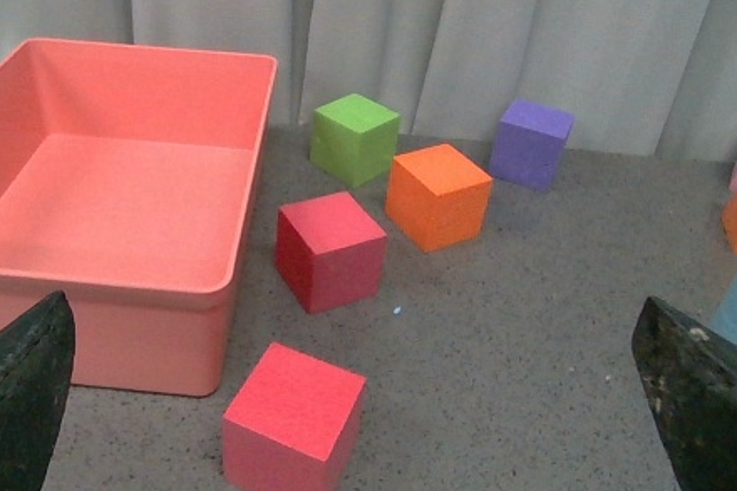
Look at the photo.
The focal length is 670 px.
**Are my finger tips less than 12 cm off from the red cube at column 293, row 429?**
no

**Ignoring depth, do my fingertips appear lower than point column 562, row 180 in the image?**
yes

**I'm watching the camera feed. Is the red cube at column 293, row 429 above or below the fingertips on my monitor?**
below

